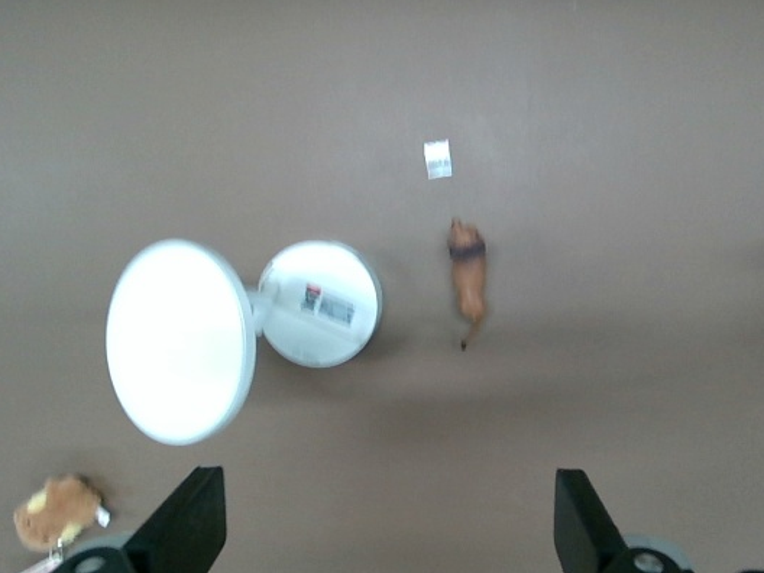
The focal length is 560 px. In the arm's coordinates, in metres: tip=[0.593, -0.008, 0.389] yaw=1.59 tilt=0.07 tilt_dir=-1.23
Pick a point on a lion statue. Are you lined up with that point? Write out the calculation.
Lion statue: pixel (468, 281)
Going straight down, the gripper lands at: (443, 288)
Gap right in the image ~ 0.024 m
Gap up in the image ~ 0.013 m
Image right, in the arm's axes = (cos(yaw), sin(yaw)) = (cos(1.59), sin(1.59)) = (-0.019, 1.000)
Image up, in the arm's axes = (-sin(yaw), cos(yaw)) = (-1.000, -0.019)
Move = gap right * image right + gap up * image up = 0.024 * (-0.019, 1.000) + 0.013 * (-1.000, -0.019) = (-0.013, 0.024) m
Target = tip + move = (0.593, -0.008) + (-0.013, 0.024) = (0.580, 0.016) m
Distance to move = sqrt((-0.013)**2 + 0.024**2) = 0.027 m
Lined up (within 0.02 m)? 0.027 >= 0.02, so no
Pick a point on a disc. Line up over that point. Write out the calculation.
Disc: pixel (180, 339)
Going straight down, the gripper lands at: (443, 288)
Gap right in the image ~ -0.144 m
Gap up in the image ~ 0.008 m, ignoring height (the point only appears below the landing spot because of the viewpoint)
Image right, in the arm's axes = (cos(yaw), sin(yaw)) = (cos(1.59), sin(1.59)) = (-0.019, 1.000)
Image up, in the arm's axes = (-sin(yaw), cos(yaw)) = (-1.000, -0.019)
Move = gap right * image right + gap up * image up = -0.144 * (-0.019, 1.000) + 0.008 * (-1.000, -0.019) = (-0.005, -0.144) m
Target = tip + move = (0.593, -0.008) + (-0.005, -0.144) = (0.588, -0.152) m
Distance to move = sqrt((-0.005)**2 + (-0.144)**2) = 0.144 m
Lined up before moving (within 0.02 m)? 0.144 >= 0.02, so no
